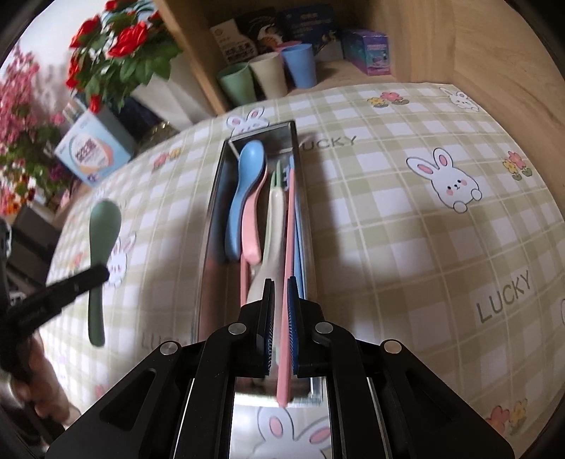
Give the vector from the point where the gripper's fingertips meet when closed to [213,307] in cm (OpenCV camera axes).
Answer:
(-5.7, 2.6, 4.6)

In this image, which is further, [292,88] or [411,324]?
[292,88]

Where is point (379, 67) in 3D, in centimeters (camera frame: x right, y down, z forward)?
(24.6, -40.6, 37.3)

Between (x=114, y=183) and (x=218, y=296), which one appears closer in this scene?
(x=218, y=296)

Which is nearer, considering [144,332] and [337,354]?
[337,354]

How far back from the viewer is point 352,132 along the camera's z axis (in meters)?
0.266

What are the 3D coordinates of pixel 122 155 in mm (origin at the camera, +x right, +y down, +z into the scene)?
(-489, -246, 519)

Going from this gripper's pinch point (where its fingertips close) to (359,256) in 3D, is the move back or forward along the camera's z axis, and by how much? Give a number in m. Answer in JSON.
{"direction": "forward", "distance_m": 0.052}

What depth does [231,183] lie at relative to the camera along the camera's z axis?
0.243 metres

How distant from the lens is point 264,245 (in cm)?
20.7

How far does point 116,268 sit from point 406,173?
42.3 cm

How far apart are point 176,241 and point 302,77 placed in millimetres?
431

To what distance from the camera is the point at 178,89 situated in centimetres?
33.6

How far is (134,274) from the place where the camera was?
25.2cm

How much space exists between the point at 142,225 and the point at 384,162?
0.355m

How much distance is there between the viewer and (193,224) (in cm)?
26.1

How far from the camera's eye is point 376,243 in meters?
0.182

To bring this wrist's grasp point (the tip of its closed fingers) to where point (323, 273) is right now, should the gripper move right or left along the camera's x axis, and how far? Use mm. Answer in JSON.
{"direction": "right", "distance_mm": 37}

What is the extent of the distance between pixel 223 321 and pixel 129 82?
44.7 cm

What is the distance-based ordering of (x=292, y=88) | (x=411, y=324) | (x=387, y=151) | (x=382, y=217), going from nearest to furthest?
(x=411, y=324) < (x=382, y=217) < (x=387, y=151) < (x=292, y=88)

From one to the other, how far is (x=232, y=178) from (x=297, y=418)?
25.5 centimetres

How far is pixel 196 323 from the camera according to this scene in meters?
0.151

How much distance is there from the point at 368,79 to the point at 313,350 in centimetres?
56.0

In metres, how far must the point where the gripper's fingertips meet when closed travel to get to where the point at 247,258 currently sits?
0.083

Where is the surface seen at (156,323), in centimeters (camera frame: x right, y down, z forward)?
(-13.9, 10.1, 20.5)

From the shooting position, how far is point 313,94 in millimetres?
353

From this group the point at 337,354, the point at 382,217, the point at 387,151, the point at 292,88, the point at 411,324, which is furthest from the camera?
the point at 292,88
